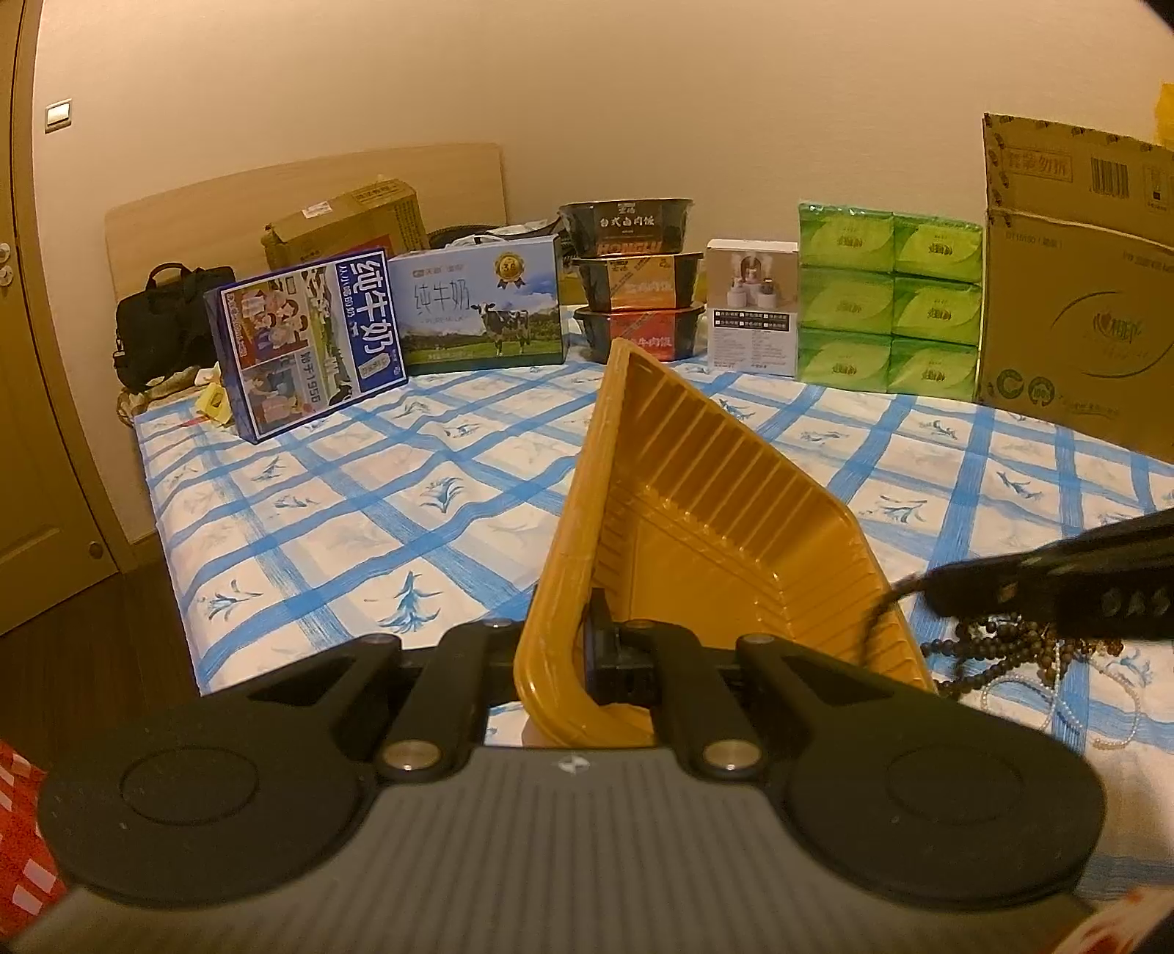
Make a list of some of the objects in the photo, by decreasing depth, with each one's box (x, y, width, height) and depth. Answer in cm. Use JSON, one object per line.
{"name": "brown cardboard box", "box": [262, 180, 166, 90], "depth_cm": 131.1}
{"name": "black bag", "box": [113, 263, 122, 130], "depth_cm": 103.7}
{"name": "blue milk carton box", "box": [388, 237, 176, 137], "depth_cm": 83.1}
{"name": "instant food bowl", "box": [575, 306, 129, 57], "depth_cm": 82.0}
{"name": "instant food bowl", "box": [576, 253, 126, 59], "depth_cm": 78.7}
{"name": "instant food bowl", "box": [559, 199, 134, 59], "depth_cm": 75.6}
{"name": "blue milk carton box", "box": [205, 250, 201, 193], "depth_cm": 69.4}
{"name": "green tissue pack", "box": [797, 328, 95, 64], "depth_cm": 65.8}
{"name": "green tissue pack", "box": [799, 267, 95, 68], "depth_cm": 64.0}
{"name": "green tissue pack", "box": [888, 338, 90, 63], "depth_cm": 61.5}
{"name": "green tissue pack", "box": [798, 203, 96, 69], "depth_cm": 60.6}
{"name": "green tissue pack", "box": [892, 275, 90, 71], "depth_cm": 58.8}
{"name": "green tissue pack", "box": [894, 214, 88, 69], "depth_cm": 55.9}
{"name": "instant food bowl", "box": [514, 341, 419, 407], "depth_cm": 34.6}

